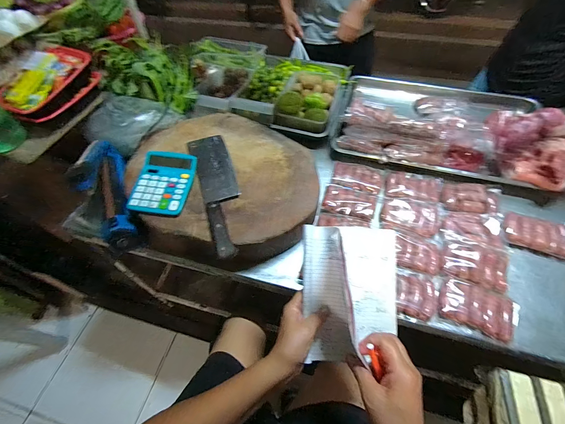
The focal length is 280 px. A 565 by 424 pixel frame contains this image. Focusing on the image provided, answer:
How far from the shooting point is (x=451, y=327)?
54.1cm

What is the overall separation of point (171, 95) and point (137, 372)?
3.450 ft

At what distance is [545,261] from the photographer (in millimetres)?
618

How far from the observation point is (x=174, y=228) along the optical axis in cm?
56.5

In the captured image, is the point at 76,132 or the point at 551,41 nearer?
the point at 76,132

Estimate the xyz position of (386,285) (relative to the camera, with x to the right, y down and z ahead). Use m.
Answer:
(0.166, 0.119, 0.446)

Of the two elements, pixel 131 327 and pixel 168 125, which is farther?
pixel 131 327

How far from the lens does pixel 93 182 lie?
64.5cm

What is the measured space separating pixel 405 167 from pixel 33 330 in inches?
59.61

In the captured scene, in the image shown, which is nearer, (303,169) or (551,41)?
(303,169)

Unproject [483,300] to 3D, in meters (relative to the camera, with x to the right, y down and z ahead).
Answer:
(0.396, 0.174, 0.548)

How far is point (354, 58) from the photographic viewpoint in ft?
4.175

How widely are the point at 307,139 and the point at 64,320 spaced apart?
1.214 m

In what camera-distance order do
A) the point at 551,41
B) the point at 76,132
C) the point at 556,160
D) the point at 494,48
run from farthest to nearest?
1. the point at 494,48
2. the point at 551,41
3. the point at 76,132
4. the point at 556,160

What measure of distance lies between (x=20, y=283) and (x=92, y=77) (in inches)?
35.03

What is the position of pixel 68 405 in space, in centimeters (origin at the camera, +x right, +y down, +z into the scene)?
(-81.0, 73.0, 103.5)

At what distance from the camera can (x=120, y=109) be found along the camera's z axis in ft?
2.321

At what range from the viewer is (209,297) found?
1.187 m

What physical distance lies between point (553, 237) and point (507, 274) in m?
0.140

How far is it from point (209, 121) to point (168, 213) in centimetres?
31.8

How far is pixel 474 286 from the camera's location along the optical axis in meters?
0.573

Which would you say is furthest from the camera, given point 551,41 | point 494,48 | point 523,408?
point 494,48

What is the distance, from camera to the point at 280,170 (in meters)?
0.665
